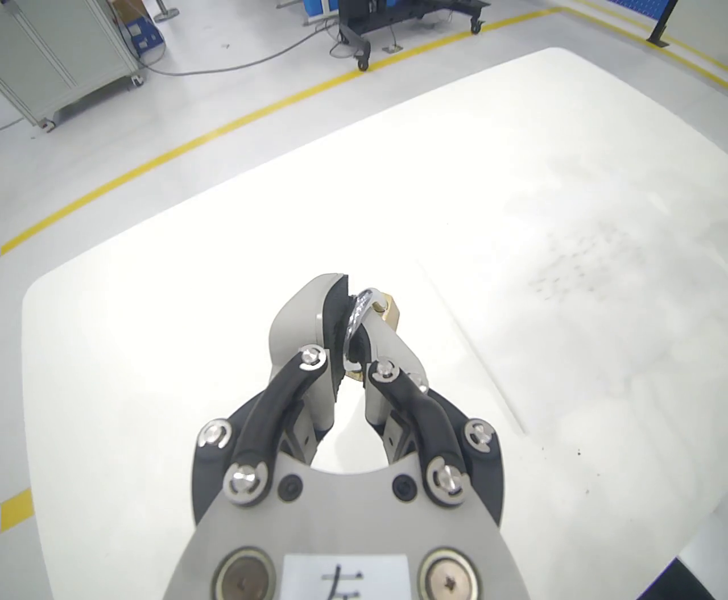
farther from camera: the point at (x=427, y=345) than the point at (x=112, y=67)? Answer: no
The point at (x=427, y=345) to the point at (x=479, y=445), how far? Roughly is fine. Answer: I'd say 8 in.
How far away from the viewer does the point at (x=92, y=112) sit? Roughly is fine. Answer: Estimated at 79 in.
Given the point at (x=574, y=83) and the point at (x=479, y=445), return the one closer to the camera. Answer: Closer: the point at (x=479, y=445)
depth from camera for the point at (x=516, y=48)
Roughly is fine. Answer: I'd estimate 68 in.
